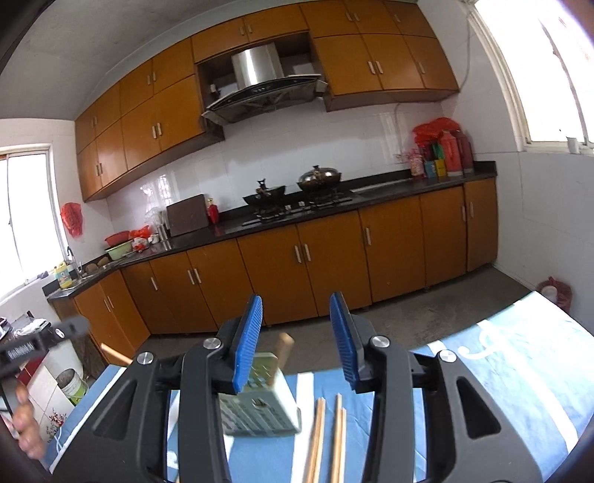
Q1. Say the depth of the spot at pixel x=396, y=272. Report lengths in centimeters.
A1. The camera is 139.1 centimeters from the spot at pixel x=396, y=272.

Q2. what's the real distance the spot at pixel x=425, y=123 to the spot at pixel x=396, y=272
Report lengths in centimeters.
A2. About 130.5 centimeters, straight-line.

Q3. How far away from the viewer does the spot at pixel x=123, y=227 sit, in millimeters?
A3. It's about 2004 millimeters away.

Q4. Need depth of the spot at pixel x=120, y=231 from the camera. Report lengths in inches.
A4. Its depth is about 79.5 inches.

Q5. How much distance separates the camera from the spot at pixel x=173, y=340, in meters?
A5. That's 1.620 meters.

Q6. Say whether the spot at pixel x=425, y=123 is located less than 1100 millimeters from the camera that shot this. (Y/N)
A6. N

